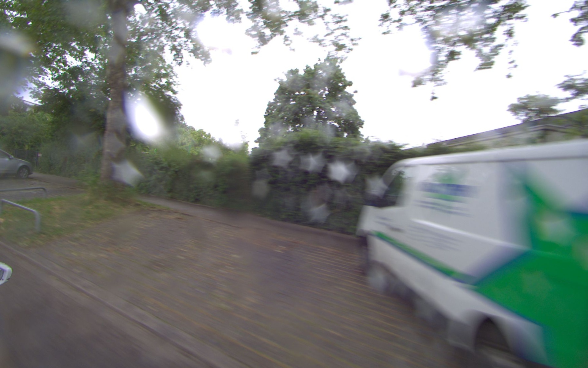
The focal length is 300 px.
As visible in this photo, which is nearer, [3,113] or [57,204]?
[57,204]

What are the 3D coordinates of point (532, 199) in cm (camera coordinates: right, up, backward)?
(156, -4, -199)

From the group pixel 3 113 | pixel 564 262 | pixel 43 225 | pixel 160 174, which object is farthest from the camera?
pixel 3 113

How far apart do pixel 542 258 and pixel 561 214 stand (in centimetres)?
27

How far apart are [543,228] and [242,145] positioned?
2839 cm

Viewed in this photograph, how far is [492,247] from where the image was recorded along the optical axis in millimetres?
2242

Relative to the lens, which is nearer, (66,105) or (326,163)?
(326,163)

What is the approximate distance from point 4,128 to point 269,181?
2576cm

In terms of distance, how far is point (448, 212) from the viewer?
288 centimetres

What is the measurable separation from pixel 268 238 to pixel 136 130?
15.3 meters

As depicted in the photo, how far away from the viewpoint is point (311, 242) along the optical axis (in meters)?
7.19

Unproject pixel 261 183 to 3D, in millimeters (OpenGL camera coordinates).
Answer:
(-1182, 286, -10666)

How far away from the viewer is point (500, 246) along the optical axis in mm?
2177

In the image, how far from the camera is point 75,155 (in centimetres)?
1803

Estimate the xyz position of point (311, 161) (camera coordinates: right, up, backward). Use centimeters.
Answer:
(50, 94, -951)

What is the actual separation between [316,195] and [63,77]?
58.8 feet

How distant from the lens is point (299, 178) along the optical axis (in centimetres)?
962

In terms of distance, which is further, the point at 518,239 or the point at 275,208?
the point at 275,208

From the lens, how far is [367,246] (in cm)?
536

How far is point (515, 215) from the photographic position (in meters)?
2.11

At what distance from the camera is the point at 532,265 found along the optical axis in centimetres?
190

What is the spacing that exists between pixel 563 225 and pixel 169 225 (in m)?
7.59

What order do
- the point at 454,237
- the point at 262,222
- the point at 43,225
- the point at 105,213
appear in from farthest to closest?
the point at 262,222
the point at 105,213
the point at 43,225
the point at 454,237
